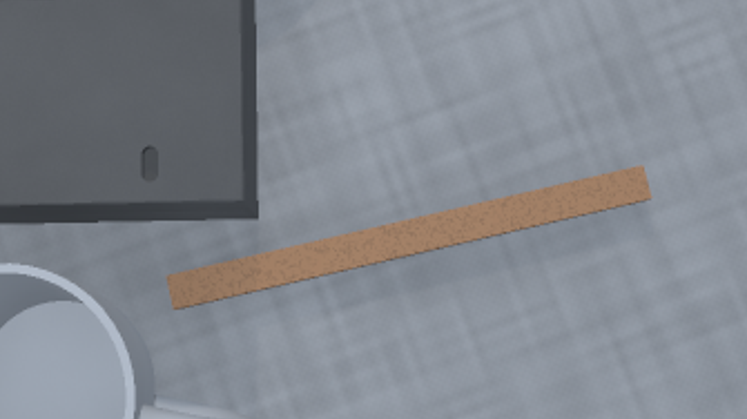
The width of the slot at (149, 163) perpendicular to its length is 0.5 centimeters.
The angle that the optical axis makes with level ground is 85°.
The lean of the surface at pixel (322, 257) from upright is 90°.
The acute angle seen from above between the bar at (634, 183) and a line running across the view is 13°.
